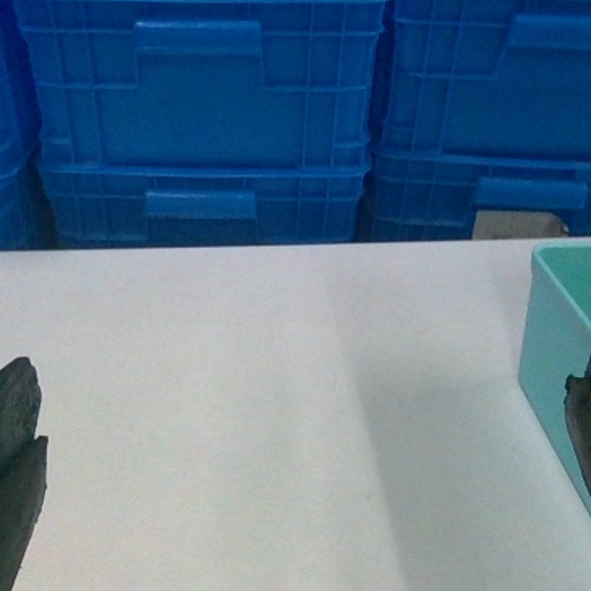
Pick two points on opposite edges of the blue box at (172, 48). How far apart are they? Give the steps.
True span ≈ 29.2 cm
Edges: (29, 48), (374, 48)
Span in pixels = 374 − 29 = 345 px
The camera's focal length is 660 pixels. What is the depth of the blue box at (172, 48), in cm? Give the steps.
Depth = focal length × true span / span in pixels = 660 × 29.2 / 345 = 55.9 cm
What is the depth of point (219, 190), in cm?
62.0
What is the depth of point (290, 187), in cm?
62.1
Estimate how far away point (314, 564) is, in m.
0.335
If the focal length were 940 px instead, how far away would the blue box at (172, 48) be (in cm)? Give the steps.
Depth = focal length × true span / span in pixels = 940 × 29.2 / 345 = 79.6 cm
